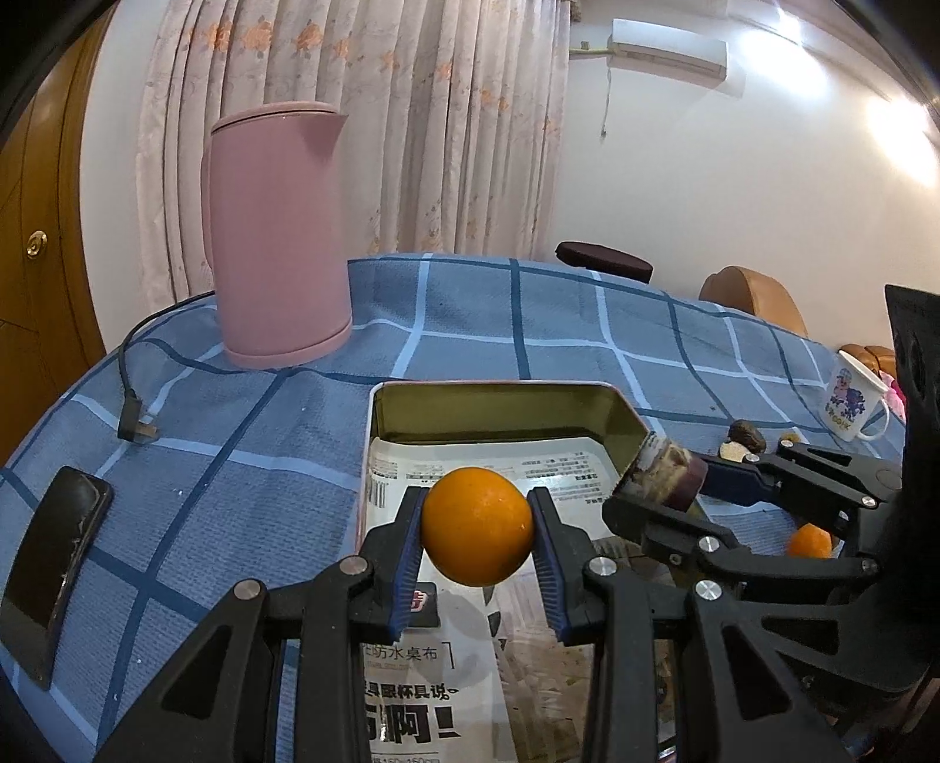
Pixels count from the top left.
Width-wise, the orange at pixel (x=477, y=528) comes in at 1.3 inches.
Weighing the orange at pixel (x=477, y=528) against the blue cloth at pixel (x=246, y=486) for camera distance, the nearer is the orange.
